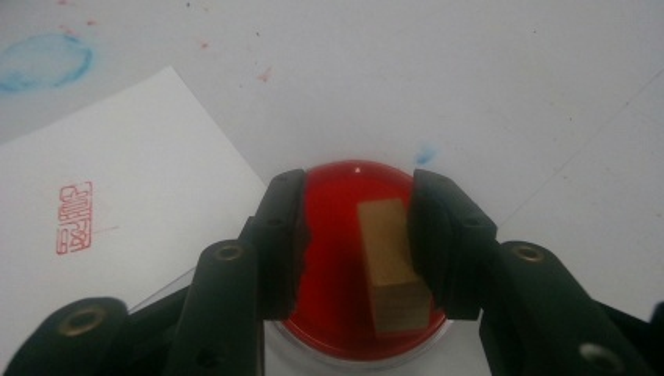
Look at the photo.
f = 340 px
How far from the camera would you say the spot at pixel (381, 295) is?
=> 8.7 cm.
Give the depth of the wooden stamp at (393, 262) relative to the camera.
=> 8.9 cm.
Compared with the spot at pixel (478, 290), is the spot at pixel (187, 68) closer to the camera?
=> Nope.
